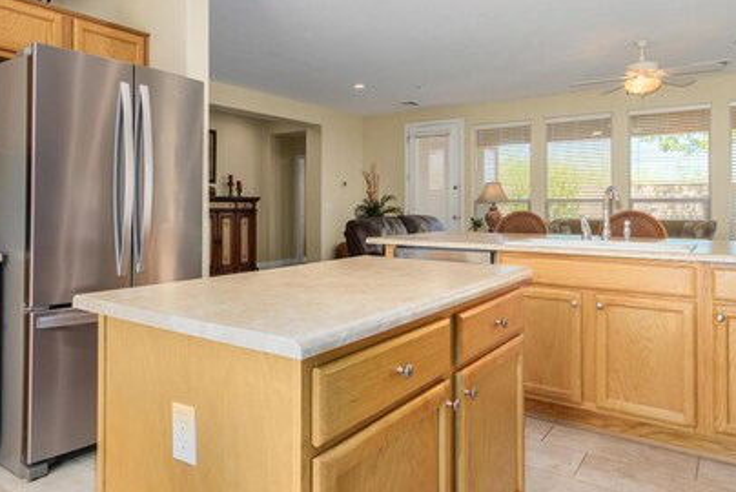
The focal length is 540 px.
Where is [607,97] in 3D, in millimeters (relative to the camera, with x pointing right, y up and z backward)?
(3034, 1939, -7176)

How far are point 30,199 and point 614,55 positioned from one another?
5.55m

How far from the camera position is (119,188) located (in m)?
2.20

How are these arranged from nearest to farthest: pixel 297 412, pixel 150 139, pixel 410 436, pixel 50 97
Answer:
pixel 297 412 → pixel 410 436 → pixel 50 97 → pixel 150 139

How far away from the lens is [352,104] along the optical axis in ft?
26.1

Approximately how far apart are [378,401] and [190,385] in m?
0.38

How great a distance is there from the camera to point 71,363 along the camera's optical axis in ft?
7.06

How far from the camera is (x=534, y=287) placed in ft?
9.51

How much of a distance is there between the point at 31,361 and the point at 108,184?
2.50 ft

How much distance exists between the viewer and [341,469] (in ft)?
3.35

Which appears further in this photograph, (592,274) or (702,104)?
(702,104)

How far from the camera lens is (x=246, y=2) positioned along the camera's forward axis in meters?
3.74

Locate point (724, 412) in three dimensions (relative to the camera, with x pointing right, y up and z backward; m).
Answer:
(1.48, -0.69, -2.56)

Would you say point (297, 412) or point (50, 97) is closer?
point (297, 412)

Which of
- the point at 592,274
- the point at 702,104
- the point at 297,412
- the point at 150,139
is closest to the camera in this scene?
the point at 297,412

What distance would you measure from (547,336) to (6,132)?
2683mm

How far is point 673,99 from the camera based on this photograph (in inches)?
269

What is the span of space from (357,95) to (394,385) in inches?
258

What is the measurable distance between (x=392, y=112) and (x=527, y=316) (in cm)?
636

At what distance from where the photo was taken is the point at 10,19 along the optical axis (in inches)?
87.8

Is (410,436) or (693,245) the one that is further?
(693,245)

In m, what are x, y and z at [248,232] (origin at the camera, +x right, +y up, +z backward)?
(-1.70, 0.20, -7.39)

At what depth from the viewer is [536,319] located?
2.89 meters
